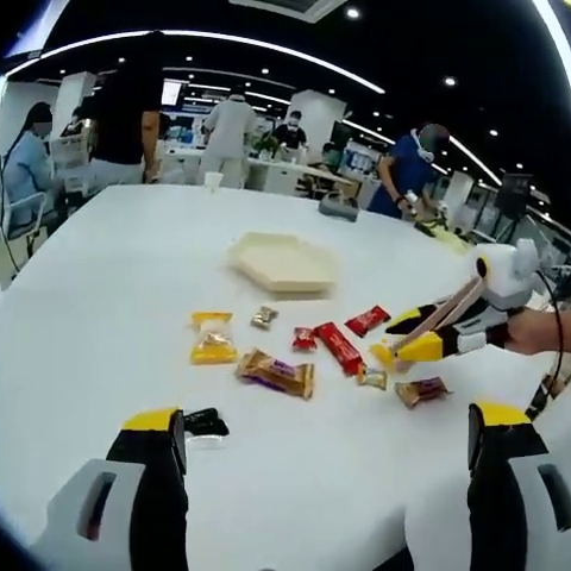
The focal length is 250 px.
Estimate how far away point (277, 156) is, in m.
3.016
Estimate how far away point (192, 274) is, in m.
0.380
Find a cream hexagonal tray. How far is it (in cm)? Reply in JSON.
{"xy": [282, 262], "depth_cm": 49.8}
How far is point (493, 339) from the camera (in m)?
0.230
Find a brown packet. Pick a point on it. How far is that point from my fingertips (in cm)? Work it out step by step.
Where the fingertips would meet: at (317, 389), depth ~ 12.4 cm
Brown packet: at (258, 368), depth ~ 24.6 cm
Ahead = object depth - fingertip depth = 24.6 - 12.4 = 12.2 cm
Right of the fingertips ~ -6.3 cm
Down from the fingertips ~ 2.8 cm
Total distance = sqrt(ahead**2 + right**2 + down**2) = sqrt(12.2**2 + (-6.3)**2 + 2.8**2) = 14.0 cm
